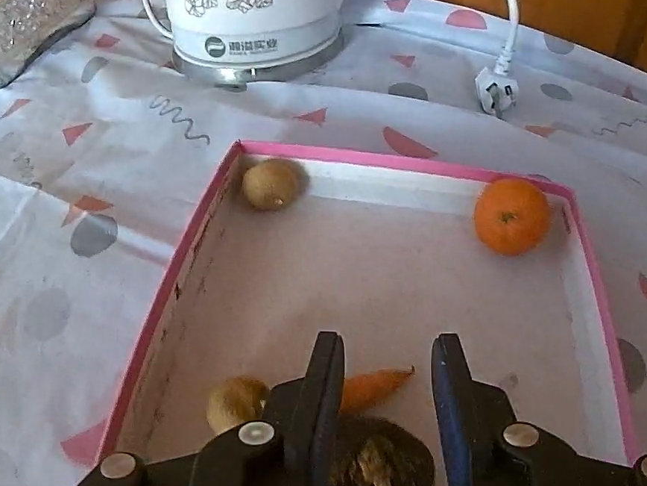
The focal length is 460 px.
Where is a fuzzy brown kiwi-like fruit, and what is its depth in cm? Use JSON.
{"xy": [271, 184], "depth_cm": 22.6}
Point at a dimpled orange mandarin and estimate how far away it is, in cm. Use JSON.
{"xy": [510, 216], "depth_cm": 21.4}
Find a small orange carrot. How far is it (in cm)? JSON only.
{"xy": [377, 386], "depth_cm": 17.0}
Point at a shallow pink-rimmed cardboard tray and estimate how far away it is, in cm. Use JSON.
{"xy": [600, 302], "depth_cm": 18.8}
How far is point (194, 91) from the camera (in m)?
0.310
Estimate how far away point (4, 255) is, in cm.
19.7
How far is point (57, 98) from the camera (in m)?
0.306
